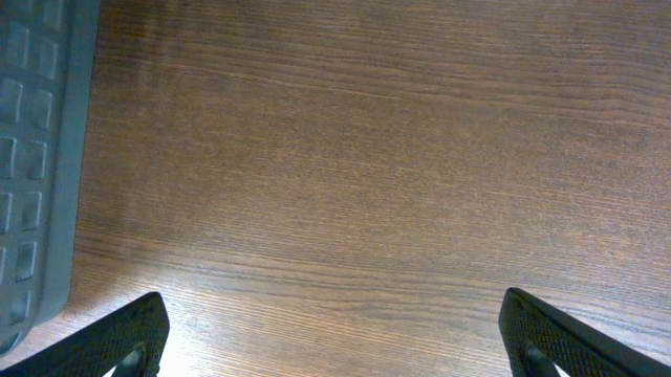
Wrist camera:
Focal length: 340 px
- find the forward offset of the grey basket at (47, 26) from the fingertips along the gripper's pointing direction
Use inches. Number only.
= 7.7
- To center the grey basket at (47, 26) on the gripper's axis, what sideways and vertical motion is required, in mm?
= 206 to the left / 70 up
